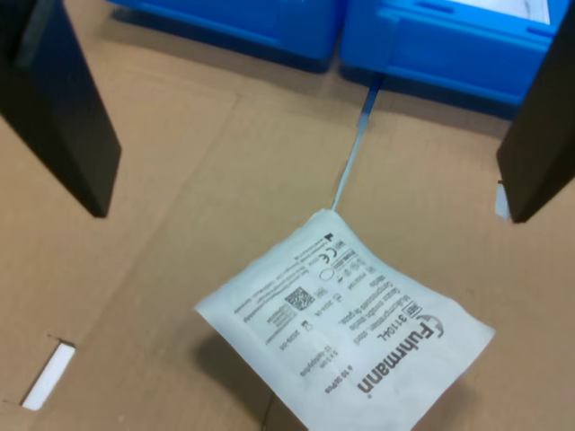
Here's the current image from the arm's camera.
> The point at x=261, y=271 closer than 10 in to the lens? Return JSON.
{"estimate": true}
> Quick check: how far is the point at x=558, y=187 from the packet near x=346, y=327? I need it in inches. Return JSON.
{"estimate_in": 4.2}
